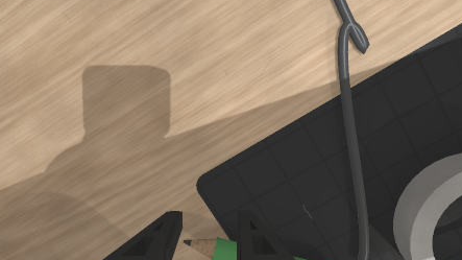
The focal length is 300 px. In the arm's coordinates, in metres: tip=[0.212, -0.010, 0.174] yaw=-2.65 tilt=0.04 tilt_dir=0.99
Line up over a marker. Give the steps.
Marker: at (227, 256)
Spot straight below the gripper: (226, 148)
Error right in the picture ≈ 0.001 m
Error up in the picture ≈ -0.076 m
Picture right, in the arm's axes = (cos(yaw), sin(yaw)) = (cos(-2.65), sin(-2.65)) = (-0.882, -0.472)
Picture up, in the arm's axes = (-sin(yaw), cos(yaw)) = (0.472, -0.882)
Move = error right · picture right + error up · picture up = 0.001 · (-0.882, -0.472) + (-0.076) · (0.472, -0.882) = (-0.037, 0.067) m
New position = tip + move = (0.212, -0.010) + (-0.037, 0.067) = (0.175, 0.057) m
Length of the move = √((-0.037)² + 0.067²) = 0.077 m
Lined up before the move (within 0.02 m)? 0.077 ≥ 0.02, so no
